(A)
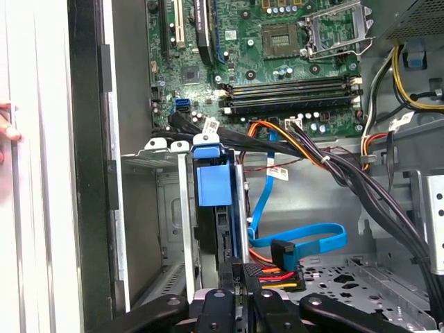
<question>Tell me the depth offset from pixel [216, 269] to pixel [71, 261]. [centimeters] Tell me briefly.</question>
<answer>The gap is 16.5 cm.</answer>
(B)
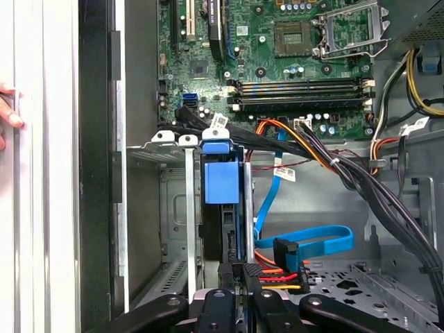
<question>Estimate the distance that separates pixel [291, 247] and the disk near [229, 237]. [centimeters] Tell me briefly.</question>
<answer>4.6 cm or so.</answer>
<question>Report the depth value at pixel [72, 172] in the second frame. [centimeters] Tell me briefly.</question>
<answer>Roughly 34.8 cm from the viewpoint.</answer>
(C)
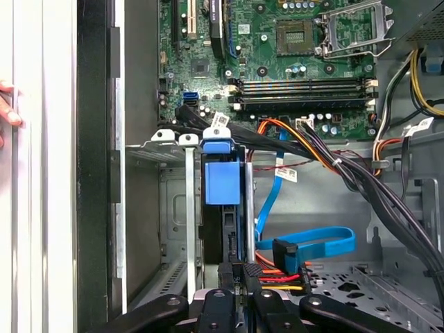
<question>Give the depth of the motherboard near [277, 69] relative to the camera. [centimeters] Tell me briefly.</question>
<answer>31.5 cm.</answer>
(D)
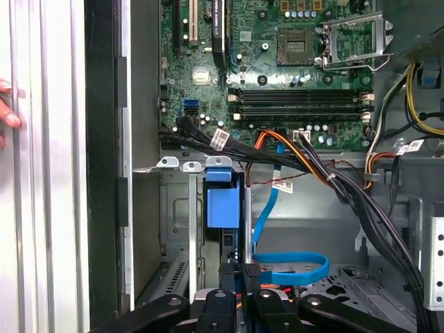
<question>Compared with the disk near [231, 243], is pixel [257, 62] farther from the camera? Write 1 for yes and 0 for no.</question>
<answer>1</answer>
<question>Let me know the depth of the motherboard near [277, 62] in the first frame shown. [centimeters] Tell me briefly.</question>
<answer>That's 32.5 cm.</answer>
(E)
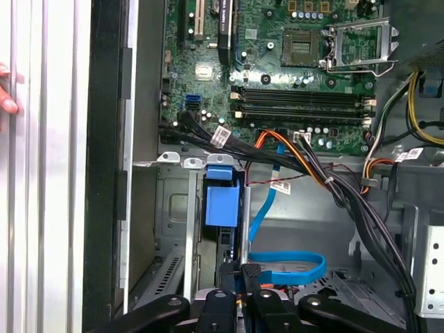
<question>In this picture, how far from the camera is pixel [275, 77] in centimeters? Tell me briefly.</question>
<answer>Close to 31.9 cm.</answer>
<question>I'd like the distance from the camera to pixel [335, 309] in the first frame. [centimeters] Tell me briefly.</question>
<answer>9.9 cm from the camera.</answer>
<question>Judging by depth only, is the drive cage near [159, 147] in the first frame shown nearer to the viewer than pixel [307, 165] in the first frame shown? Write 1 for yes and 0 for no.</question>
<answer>1</answer>
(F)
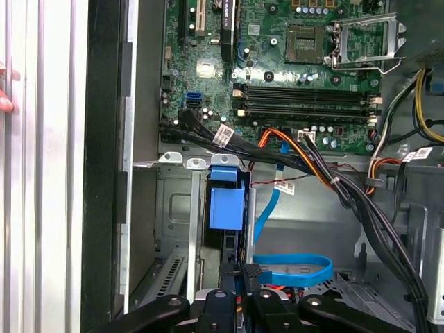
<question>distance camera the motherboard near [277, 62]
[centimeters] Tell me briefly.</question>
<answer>It's 31.0 cm away.</answer>
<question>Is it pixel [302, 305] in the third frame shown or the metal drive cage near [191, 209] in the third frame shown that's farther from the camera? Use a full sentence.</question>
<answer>I think the metal drive cage near [191, 209] in the third frame shown.</answer>
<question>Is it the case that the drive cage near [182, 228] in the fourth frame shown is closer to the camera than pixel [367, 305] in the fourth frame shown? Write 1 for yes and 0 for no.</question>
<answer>0</answer>
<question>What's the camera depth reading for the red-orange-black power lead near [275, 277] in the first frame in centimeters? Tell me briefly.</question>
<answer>About 17.4 cm from the camera.</answer>
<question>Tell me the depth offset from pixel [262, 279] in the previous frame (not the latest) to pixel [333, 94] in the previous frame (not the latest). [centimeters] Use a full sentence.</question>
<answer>Pixel [333, 94] in the previous frame (not the latest) is 15.1 cm farther back.</answer>
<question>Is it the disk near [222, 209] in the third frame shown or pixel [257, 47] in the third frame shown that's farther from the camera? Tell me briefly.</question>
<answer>Probably pixel [257, 47] in the third frame shown.</answer>
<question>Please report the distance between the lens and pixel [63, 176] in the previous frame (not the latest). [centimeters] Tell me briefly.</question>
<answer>I'd say 34.9 cm.</answer>
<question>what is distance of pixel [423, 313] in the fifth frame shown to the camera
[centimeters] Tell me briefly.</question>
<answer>Estimated at 17.9 cm.</answer>
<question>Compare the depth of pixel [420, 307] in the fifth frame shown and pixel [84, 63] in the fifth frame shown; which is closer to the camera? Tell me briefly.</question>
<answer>Should be pixel [420, 307] in the fifth frame shown.</answer>
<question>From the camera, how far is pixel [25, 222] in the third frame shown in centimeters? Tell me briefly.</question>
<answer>Looks like 34.6 cm.</answer>
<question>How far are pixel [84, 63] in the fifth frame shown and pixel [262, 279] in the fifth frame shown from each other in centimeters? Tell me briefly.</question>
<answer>roughly 33.3 cm</answer>
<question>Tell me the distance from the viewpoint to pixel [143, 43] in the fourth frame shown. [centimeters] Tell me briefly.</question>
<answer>Estimated at 26.2 cm.</answer>
